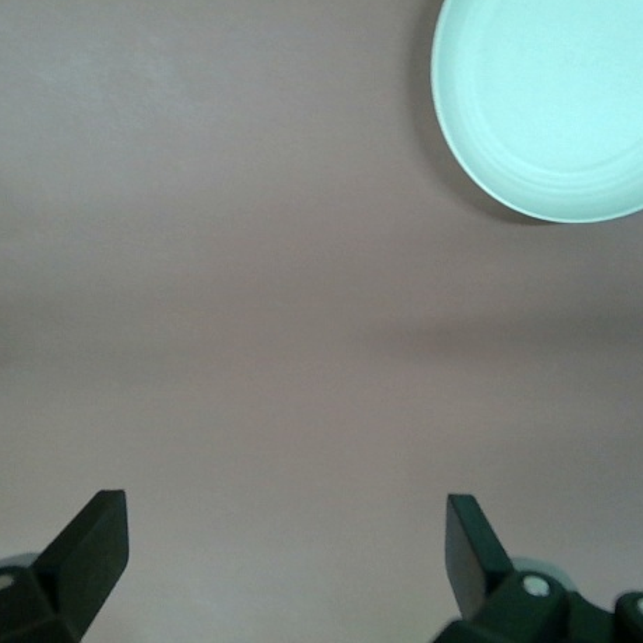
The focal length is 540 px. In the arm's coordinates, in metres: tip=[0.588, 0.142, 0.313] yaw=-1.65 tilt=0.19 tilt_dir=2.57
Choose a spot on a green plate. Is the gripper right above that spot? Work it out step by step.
Green plate: pixel (593, 88)
Spot straight below the gripper: (343, 275)
Gap right in the image ≈ 0.191 m
Gap up in the image ≈ 0.146 m
Image right, in the arm's axes = (cos(yaw), sin(yaw)) = (cos(-1.65), sin(-1.65)) = (-0.079, -0.997)
Image up, in the arm's axes = (-sin(yaw), cos(yaw)) = (0.997, -0.079)
Move = gap right * image right + gap up * image up = 0.191 * (-0.079, -0.997) + 0.146 * (0.997, -0.079) = (0.130, -0.202) m
Target = tip + move = (0.588, 0.142) + (0.130, -0.202) = (0.718, -0.060) m
Length of the move = sqrt(0.130^2 + (-0.202)^2) = 0.240 m
Lined up (within 0.02 m)? 0.240 >= 0.02, so no
